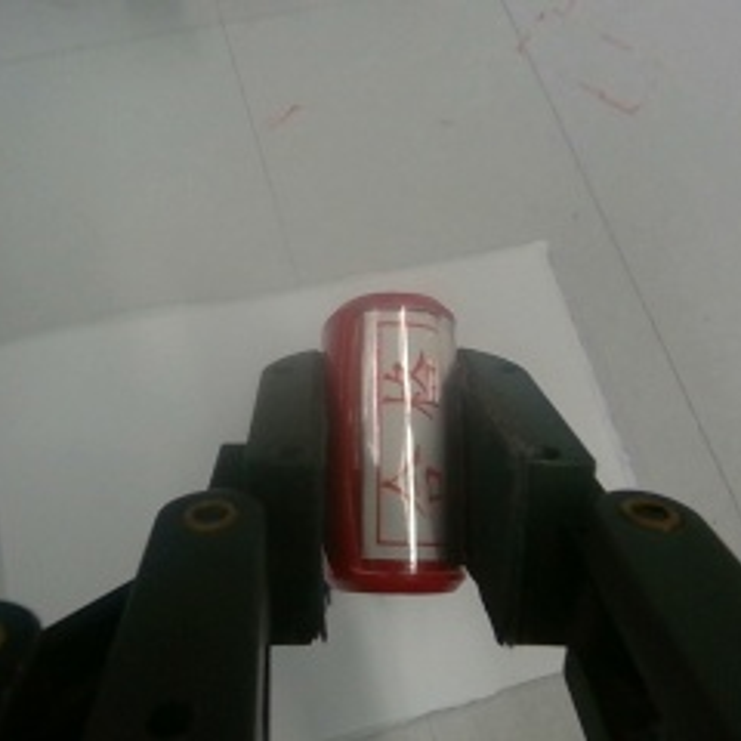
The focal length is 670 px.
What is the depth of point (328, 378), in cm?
10.2
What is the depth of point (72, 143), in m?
0.20
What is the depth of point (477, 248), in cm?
19.0
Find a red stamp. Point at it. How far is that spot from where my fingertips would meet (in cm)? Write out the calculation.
Where the fingertips would meet: pixel (382, 408), depth ≈ 11.2 cm
Red stamp: pixel (390, 449), depth ≈ 9.1 cm
Ahead = object depth - fingertip depth = 9.1 - 11.2 = -2.1 cm
Right of the fingertips ≈ -0.1 cm
Down from the fingertips ≈ 0.4 cm
Straight-line distance = sqrt(ahead^2 + right^2 + down^2) = sqrt((-2.1)^2 + (-0.1)^2 + 0.4^2) = 2.1 cm
